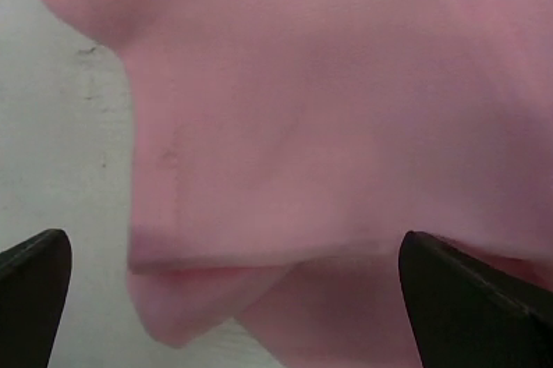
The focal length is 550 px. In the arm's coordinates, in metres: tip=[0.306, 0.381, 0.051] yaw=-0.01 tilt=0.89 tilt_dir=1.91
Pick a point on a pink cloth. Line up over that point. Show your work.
Pink cloth: pixel (379, 36)
Spot straight below the gripper: (248, 226)
Gap right in the picture ≈ 0.039 m
Gap up in the picture ≈ 0.052 m
Picture right, in the arm's axes = (cos(yaw), sin(yaw)) = (cos(-0.01), sin(-0.01)) = (1.000, -0.010)
Picture up, in the arm's axes = (-sin(yaw), cos(yaw)) = (0.010, 1.000)
Move = gap right * picture right + gap up * picture up = 0.039 * (1.000, -0.010) + 0.052 * (0.010, 1.000) = (0.040, 0.052) m
New position = tip + move = (0.306, 0.381) + (0.040, 0.052) = (0.346, 0.433) m
Distance to move = sqrt(0.040^2 + 0.052^2) = 0.066 m
Lined up before the move (within 0.02 m)? 0.066 >= 0.02, so no
